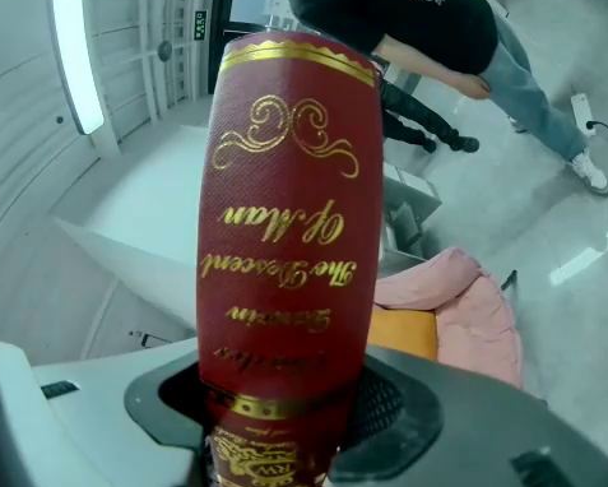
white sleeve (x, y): white sleeve not visible
depth to the spot at (177, 295): 157 centimetres
pixel of the book: (286, 240)
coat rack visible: NO
